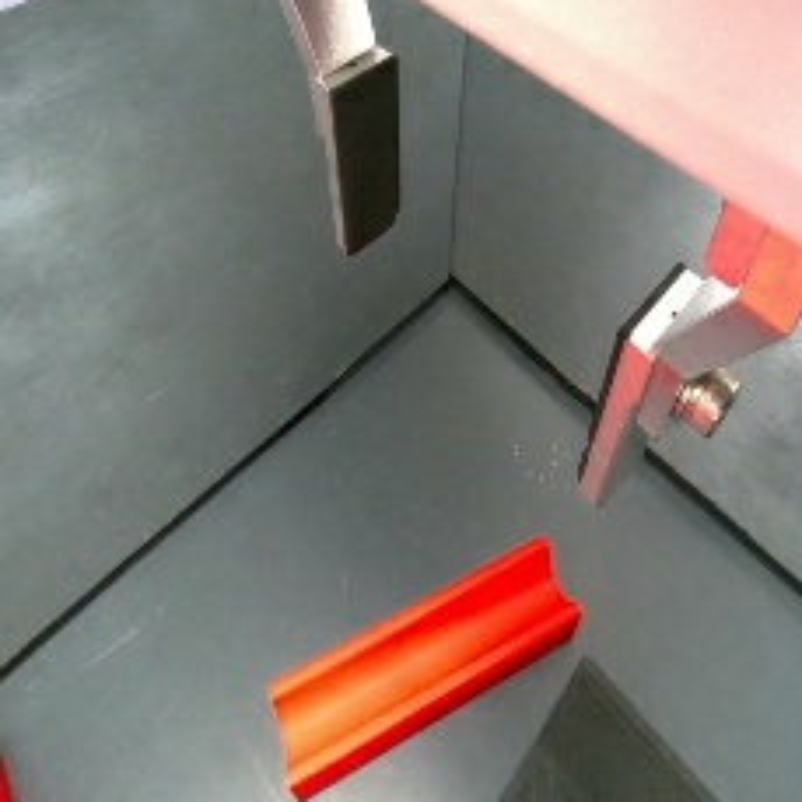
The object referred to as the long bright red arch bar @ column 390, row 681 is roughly 0.148 meters long.
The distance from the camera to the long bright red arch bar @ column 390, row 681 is 0.267 meters.
